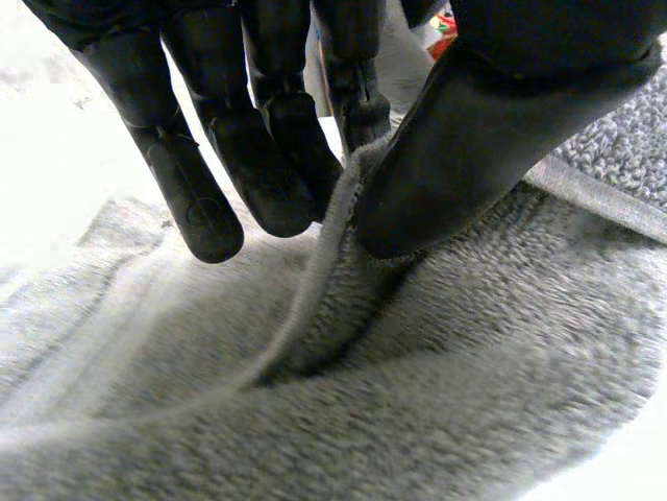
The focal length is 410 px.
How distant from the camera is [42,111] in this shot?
600 millimetres

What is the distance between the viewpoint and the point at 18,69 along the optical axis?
57.3cm

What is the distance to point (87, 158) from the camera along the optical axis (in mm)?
662

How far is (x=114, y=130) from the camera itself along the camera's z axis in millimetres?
701

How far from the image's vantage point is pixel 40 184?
0.602 m

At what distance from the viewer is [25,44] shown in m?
0.579

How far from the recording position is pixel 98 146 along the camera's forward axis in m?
0.678

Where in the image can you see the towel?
[344,356]

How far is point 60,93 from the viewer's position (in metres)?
0.622
